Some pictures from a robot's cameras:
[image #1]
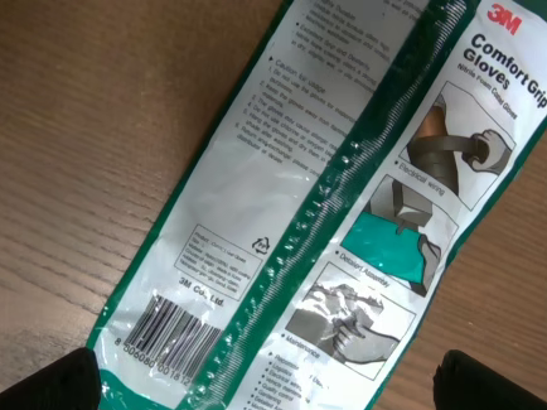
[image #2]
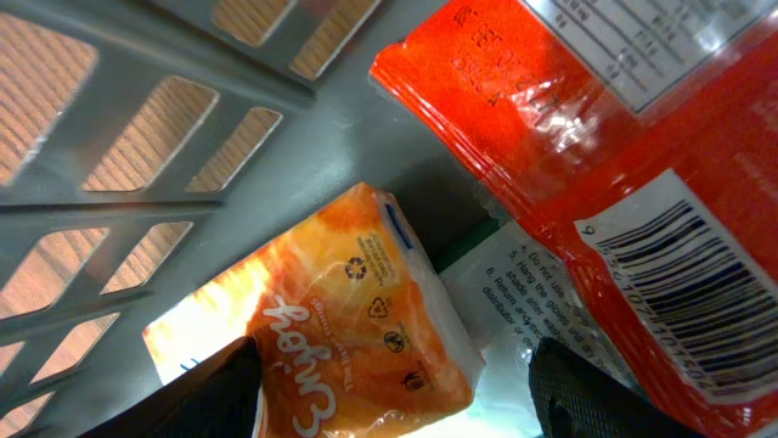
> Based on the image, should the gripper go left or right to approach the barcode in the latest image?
Right.
